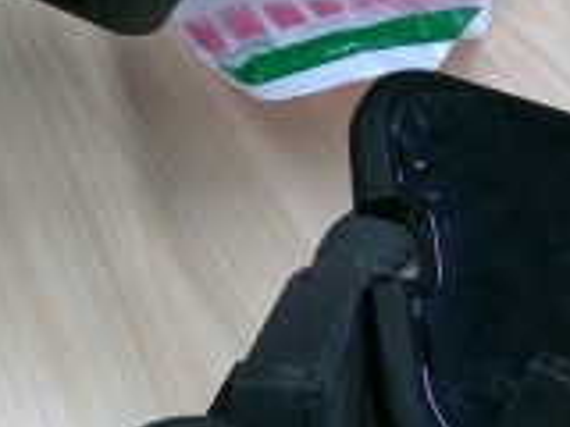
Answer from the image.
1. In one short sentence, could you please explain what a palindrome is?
A palindrome is a word or phrase that reads the same backwards as forwards.
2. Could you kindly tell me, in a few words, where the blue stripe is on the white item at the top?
Its stripe is green, not blue.
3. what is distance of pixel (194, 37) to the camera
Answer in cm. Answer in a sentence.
Judging by eye, pixel (194, 37) is 25.0 cm from the camera.
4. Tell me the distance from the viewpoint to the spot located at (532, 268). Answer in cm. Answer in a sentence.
The spot located at (532, 268) lies at roughly 13.0 cm from the camera.
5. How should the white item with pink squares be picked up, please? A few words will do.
Gently, by its edge.
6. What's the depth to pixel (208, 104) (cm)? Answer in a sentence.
From the viewpoint of this photo, pixel (208, 104) is 29.0 cm away.
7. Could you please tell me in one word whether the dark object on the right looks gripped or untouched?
Gripped
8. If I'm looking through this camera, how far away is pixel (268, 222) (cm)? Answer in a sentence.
In camera coordinates, pixel (268, 222) has a depth of 25.7 cm.
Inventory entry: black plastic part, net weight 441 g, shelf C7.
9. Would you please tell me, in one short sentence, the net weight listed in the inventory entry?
The listed net weight is 441 g.
